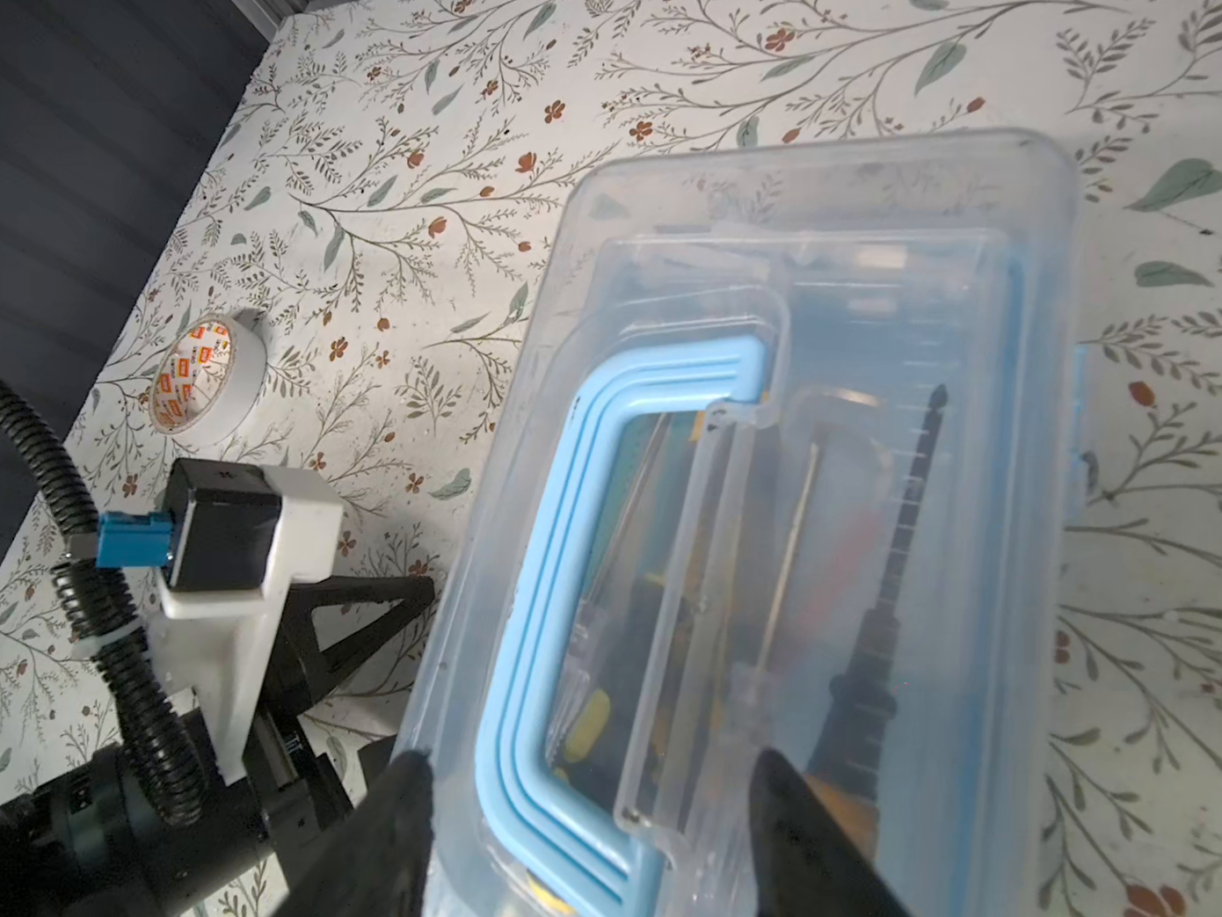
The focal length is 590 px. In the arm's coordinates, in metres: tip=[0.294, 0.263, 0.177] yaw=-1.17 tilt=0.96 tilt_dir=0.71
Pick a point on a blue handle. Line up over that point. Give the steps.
Blue handle: pixel (594, 864)
Where the gripper would land: (750, 753)
Offset right in the picture ~ -0.016 m
Offset up in the picture ~ -0.017 m
Picture right, in the arm's axes = (cos(yaw), sin(yaw)) = (cos(-1.17), sin(-1.17)) = (0.390, -0.921)
Picture up, in the arm's axes = (-sin(yaw), cos(yaw)) = (0.921, 0.390)
Move = offset right * picture right + offset up * picture up = -0.016 * (0.390, -0.921) + (-0.017) * (0.921, 0.390) = (-0.022, 0.008) m
New position = tip + move = (0.294, 0.263) + (-0.022, 0.008) = (0.272, 0.271) m
Distance to move = sqrt((-0.022)**2 + 0.008**2) = 0.023 m
Lined up already (within 0.02 m)? 0.023 >= 0.02, so no
